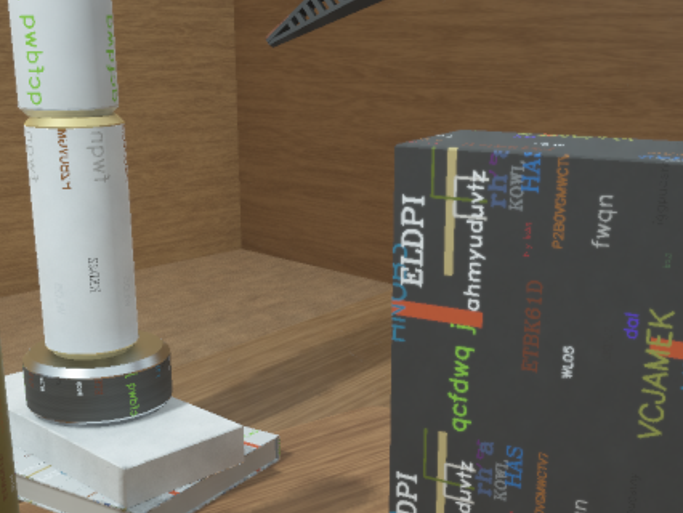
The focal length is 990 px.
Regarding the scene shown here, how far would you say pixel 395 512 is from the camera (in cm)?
40.6

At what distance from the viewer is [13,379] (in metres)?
0.626

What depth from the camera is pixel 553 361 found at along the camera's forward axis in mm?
358

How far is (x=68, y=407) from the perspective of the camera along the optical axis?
1.778 ft

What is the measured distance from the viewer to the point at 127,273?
1.832 ft

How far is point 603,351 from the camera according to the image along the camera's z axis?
13.70 inches

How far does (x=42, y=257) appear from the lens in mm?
546

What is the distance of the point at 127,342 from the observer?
563 mm

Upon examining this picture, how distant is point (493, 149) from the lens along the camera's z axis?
35.6cm
